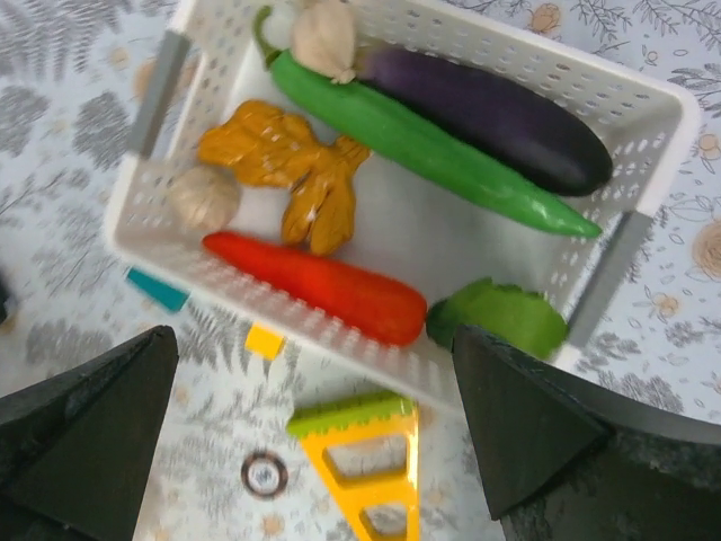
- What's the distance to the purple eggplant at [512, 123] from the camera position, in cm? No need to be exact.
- 30 centimeters
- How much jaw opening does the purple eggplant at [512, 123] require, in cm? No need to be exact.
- 5 centimeters
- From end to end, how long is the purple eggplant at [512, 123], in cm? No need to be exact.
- 17 centimeters
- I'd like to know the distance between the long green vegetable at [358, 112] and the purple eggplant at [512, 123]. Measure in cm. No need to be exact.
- 10 centimeters
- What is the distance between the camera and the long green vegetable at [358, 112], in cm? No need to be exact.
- 32 centimeters
